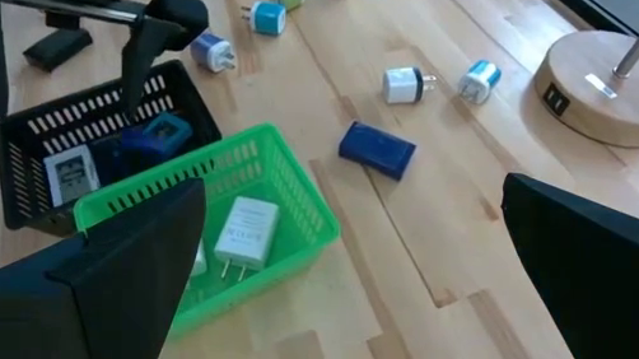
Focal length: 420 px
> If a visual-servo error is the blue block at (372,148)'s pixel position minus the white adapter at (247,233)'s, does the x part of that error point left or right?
Right.
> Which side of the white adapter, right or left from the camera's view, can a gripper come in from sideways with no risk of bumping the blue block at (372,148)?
Left.
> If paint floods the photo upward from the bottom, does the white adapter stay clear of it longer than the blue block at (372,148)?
No.
